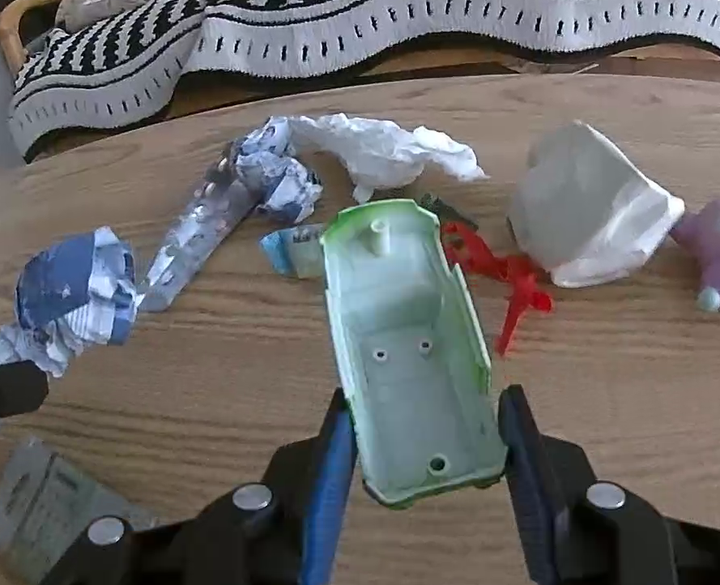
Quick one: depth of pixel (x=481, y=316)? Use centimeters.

approximately 20.2 cm

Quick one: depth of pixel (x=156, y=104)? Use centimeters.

approximately 86.2 cm

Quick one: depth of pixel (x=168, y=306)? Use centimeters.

approximately 24.9 cm

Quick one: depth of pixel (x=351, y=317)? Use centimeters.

approximately 12.5 cm

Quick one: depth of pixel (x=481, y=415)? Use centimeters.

approximately 10.7 cm

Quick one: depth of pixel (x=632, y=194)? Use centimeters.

approximately 14.9 cm

